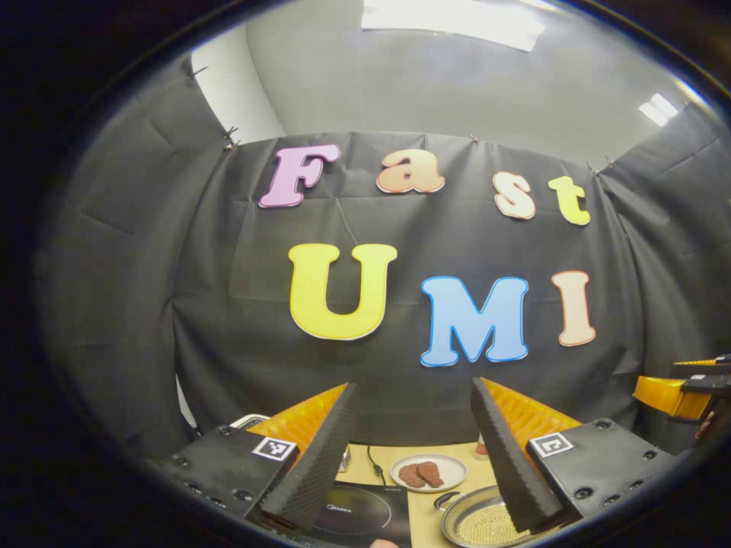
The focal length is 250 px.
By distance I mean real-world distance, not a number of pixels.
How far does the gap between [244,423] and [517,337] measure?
2.902 feet

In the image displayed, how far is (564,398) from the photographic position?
545 mm

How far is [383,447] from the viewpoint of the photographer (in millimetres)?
626

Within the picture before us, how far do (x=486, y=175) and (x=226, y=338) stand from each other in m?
1.230

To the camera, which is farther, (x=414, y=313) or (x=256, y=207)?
(x=256, y=207)

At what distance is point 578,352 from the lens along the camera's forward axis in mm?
570

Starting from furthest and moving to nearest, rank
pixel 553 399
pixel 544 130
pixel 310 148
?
1. pixel 544 130
2. pixel 310 148
3. pixel 553 399

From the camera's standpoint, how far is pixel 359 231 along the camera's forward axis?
805 mm

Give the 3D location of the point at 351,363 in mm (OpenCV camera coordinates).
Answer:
(-51, 307, 695)

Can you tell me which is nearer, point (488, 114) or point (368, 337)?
point (368, 337)

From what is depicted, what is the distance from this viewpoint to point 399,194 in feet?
2.748

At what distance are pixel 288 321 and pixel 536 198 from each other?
1087mm

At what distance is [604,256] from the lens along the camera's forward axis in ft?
2.147

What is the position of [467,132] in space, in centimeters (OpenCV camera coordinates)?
(86.3, -150.9, 173.4)

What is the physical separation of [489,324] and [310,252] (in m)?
0.629

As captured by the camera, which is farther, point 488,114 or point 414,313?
point 488,114

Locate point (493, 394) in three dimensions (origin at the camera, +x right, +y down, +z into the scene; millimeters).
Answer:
(70, 80, 110)

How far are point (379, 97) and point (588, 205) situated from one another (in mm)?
1902

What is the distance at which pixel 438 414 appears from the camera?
630 millimetres

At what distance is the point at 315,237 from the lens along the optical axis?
814mm

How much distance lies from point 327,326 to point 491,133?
228.1cm

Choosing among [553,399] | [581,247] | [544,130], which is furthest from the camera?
[544,130]

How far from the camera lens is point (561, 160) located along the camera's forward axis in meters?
0.852
